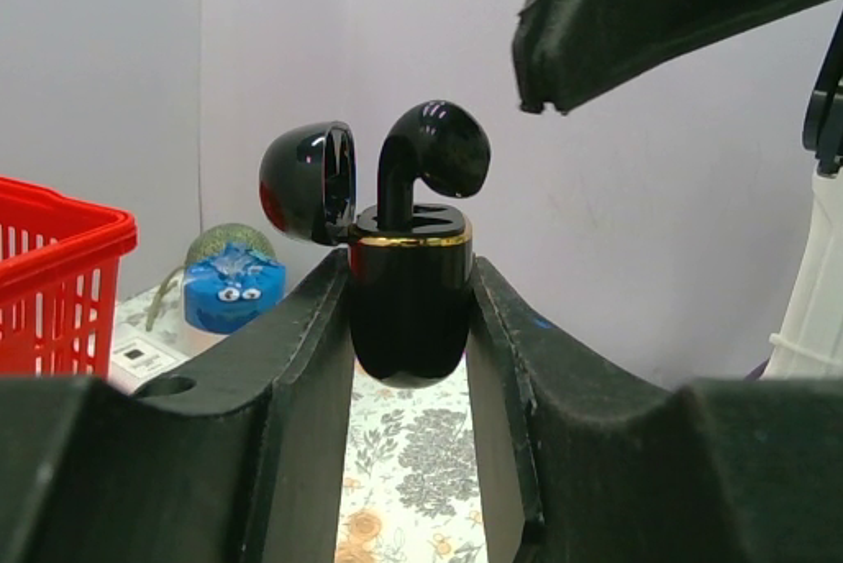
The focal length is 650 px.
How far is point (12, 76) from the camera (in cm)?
70.0
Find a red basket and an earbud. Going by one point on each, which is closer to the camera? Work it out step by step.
Red basket: at (12, 265), depth ≈ 39.1 cm
Earbud: at (435, 143), depth ≈ 10.8 cm
Depths: 10.8 < 39.1
Answer: earbud
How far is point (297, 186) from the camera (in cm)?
10.6
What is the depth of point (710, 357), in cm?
76.4
